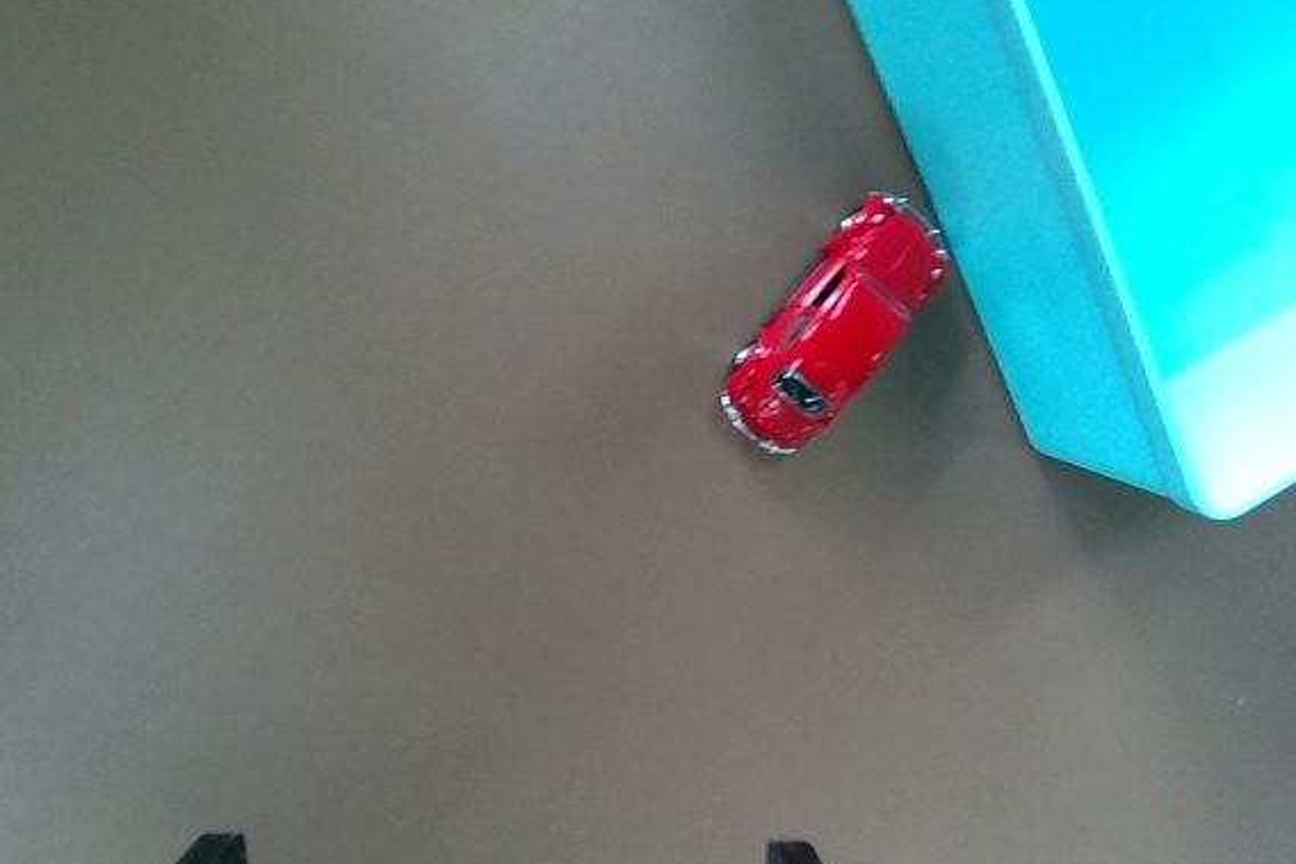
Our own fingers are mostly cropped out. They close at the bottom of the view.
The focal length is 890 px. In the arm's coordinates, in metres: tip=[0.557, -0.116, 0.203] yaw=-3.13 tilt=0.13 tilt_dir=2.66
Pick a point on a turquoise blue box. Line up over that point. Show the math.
Turquoise blue box: pixel (1100, 135)
Spot straight below the gripper: (483, 609)
Gap right in the picture ≈ 0.250 m
Gap up in the picture ≈ 0.181 m
Picture right, in the arm's axes = (cos(yaw), sin(yaw)) = (cos(-3.13), sin(-3.13)) = (-1.000, -0.012)
Picture up, in the arm's axes = (-sin(yaw), cos(yaw)) = (0.012, -1.000)
Move = gap right × picture right + gap up × picture up = 0.250 × (-1.000, -0.012) + 0.181 × (0.012, -1.000) = (-0.248, -0.184) m
Goal = tip + move = (0.557, -0.116) + (-0.248, -0.184) = (0.309, -0.300) m
Length of the move = √((-0.248)² + (-0.184)²) = 0.309 m
Lined up already (within 0.02 m)? 0.309 ≥ 0.02, so no
